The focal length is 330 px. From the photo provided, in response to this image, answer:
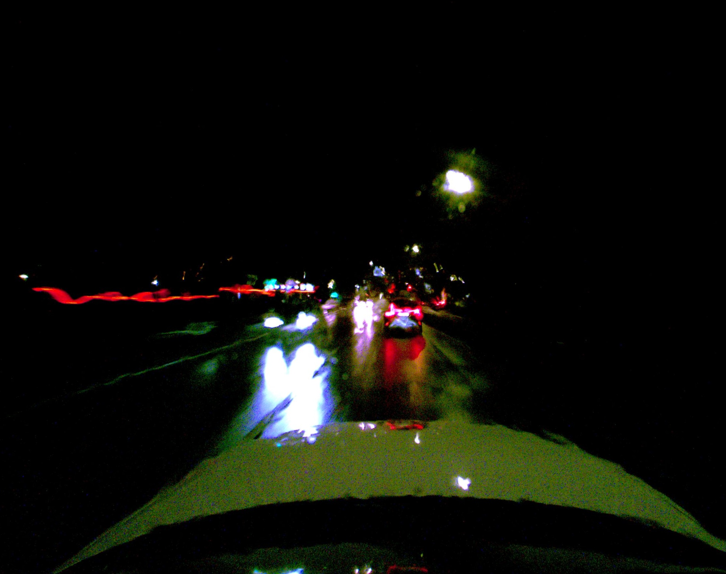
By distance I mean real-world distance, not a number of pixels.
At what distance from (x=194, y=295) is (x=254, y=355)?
1436 centimetres

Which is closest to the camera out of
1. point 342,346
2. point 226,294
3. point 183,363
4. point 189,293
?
point 183,363

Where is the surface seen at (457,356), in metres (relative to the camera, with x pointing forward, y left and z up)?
(8.44, -2.50, -1.82)

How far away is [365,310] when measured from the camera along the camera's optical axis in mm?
47816

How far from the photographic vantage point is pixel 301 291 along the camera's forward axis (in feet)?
226

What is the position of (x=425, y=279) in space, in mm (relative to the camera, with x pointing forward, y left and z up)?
(34034, -6648, 754)

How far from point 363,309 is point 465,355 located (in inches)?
1547

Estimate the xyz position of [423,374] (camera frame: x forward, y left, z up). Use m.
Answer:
(6.62, -1.25, -1.78)

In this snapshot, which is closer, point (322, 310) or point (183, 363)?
point (183, 363)

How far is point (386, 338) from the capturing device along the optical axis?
44.0 ft

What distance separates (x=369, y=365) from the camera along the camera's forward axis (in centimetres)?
743

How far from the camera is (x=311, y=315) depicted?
13.8m

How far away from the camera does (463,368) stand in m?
7.06

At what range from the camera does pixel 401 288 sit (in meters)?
35.4

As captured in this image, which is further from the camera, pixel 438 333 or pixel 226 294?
pixel 226 294

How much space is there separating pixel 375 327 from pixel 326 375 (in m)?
6.83

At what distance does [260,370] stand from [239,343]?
497 centimetres

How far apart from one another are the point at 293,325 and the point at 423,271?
27200mm

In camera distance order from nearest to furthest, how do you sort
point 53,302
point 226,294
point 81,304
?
point 53,302 < point 81,304 < point 226,294

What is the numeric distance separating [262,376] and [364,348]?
4.08 meters

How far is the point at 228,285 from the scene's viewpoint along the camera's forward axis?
1080 inches

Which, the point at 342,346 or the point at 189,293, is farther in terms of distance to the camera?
the point at 189,293

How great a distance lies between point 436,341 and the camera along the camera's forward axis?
456 inches
